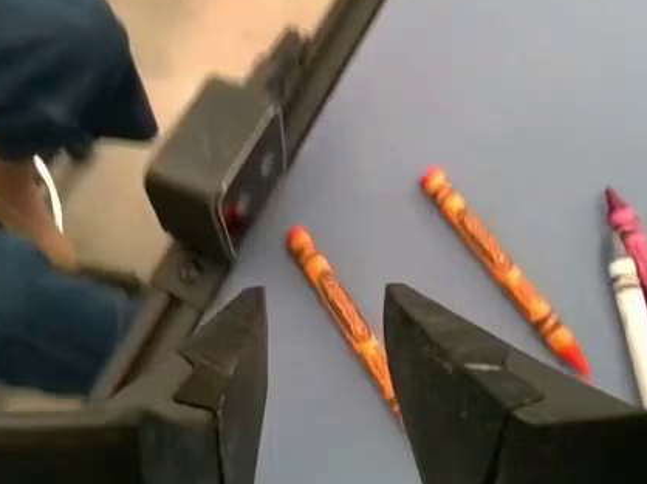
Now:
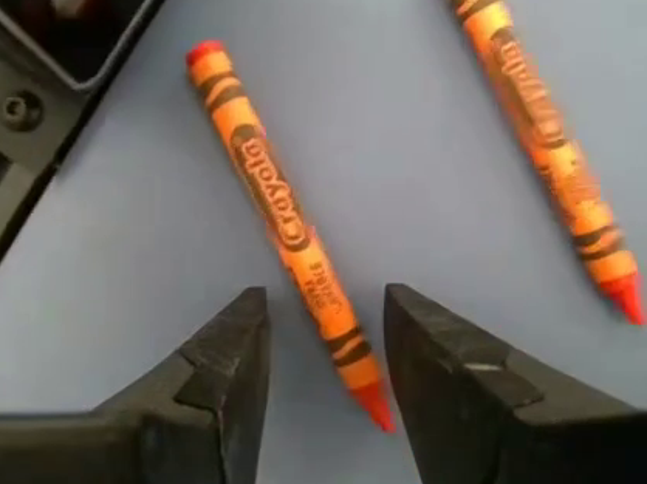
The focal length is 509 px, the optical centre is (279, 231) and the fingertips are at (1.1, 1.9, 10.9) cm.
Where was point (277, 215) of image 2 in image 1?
[349, 320]
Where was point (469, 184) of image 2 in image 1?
[462, 298]
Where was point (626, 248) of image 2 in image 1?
[564, 324]
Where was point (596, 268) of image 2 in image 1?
[552, 341]
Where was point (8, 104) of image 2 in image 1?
[185, 267]
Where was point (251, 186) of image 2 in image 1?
[332, 307]
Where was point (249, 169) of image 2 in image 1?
[331, 297]
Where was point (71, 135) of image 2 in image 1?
[216, 285]
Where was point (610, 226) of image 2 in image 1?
[552, 311]
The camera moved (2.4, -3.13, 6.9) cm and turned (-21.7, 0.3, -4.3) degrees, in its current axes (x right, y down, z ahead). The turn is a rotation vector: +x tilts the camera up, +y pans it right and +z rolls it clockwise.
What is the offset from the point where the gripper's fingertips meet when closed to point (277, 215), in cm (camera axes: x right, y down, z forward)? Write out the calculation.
Match in image 1: (349, 320)
Lens distortion: small
Without the rotation = (349, 320) rotated by (21.7, -0.3, 4.3) degrees = (347, 130)
Disparity in y = 130 - 215 = -85 px
Pixels from centre = 130 - 231 = -101 px
Depth = (focal length × move down - pixels from centre × move ahead) / disparity = (509 × (-3.13) - (-101) × 6.9) / (-85) = (-1593.17 - (-696.9)) / (-85) = -896.27 / (-85) = 10.5 cm
Right of the camera = (x - centre x) × depth / focal length = (277 - 279) × 10.5 / 509 = 0.0 cm
Down from the camera = (y - centre y) × depth / focal length = (215 - 231) × 10.5 / 509 = -0.3 cm
From the fingertips = (right, down, depth) - fingertips = (0.0, -0.3, 10.5) - (1.1, 1.9, 10.9) = (-1.1, -2.2, -0.4) cm
If I closed now, would that point be between the fingertips? no
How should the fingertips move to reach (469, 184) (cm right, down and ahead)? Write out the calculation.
Match in image 1: (462, 298)
Lens distortion: small
Without the rotation = (462, 298) rotated by (21.7, -0.3, 4.3) degrees = (464, 116)
Disparity in y = 116 - 184 = -68 px
Pixels from centre = 116 - 231 = -115 px
Depth = (focal length × move down - pixels from centre × move ahead) / disparity = (509 × (-3.13) - (-115) × 6.9) / (-68) = (-1593.17 - (-793.5)) / (-68) = -799.67 / (-68) = 11.8 cm
Right of the camera = (x - centre x) × depth / focal length = (469 - 279) × 11.8 / 509 = 4.4 cm
Down from the camera = (y - centre y) × depth / focal length = (184 - 231) × 11.8 / 509 = -1.1 cm
From the fingertips = (right, down, depth) - fingertips = (4.4, -1.1, 11.8) - (1.1, 1.9, 10.9) = (3.3, -3.0, 0.9) cm
If I closed now, would that point be between the fingertips? no
